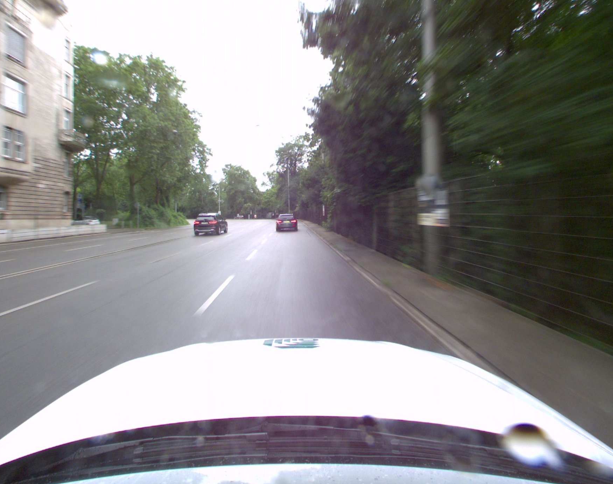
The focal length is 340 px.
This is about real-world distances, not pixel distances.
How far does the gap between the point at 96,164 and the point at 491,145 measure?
2110 inches

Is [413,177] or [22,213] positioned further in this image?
[22,213]

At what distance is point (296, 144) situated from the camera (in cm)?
7580

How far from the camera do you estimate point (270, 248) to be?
1486cm

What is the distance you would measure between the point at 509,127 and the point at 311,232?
20150 millimetres

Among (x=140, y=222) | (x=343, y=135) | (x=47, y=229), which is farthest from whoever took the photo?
(x=140, y=222)

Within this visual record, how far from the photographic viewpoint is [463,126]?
4.71 metres

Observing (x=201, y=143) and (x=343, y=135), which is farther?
(x=201, y=143)

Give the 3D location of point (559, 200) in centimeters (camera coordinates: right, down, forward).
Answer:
(364, -61, 511)

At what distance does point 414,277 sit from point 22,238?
23859 mm

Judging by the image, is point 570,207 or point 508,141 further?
point 570,207

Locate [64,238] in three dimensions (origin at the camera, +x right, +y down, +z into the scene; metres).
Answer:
(-17.78, -0.28, 23.91)

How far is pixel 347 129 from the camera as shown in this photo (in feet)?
35.8

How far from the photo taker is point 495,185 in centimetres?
510

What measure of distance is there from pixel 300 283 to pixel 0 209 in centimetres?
2535

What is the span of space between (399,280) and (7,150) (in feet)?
87.1

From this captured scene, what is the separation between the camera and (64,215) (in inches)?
1093

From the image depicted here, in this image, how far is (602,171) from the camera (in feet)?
12.4

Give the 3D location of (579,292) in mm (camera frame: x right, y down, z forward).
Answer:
(4514, 787, 6033)

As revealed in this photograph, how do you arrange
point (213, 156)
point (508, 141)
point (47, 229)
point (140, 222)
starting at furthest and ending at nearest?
point (213, 156) → point (140, 222) → point (47, 229) → point (508, 141)

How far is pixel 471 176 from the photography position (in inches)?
384

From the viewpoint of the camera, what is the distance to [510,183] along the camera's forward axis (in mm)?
4939

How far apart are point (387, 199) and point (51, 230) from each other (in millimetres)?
23434
